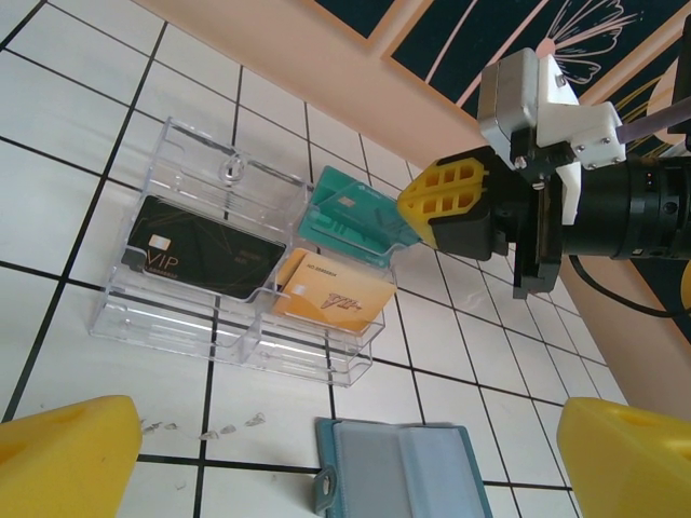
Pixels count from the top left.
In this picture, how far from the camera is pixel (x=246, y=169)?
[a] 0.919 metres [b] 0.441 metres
[b]
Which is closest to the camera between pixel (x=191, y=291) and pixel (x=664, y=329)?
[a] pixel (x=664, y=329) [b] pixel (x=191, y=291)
[b]
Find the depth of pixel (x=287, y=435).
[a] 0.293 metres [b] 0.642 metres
[a]
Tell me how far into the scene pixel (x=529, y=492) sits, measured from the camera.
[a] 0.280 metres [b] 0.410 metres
[b]
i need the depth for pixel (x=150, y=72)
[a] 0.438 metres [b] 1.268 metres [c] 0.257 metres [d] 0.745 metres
[a]
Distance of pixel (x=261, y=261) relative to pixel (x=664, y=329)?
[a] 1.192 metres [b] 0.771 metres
[b]
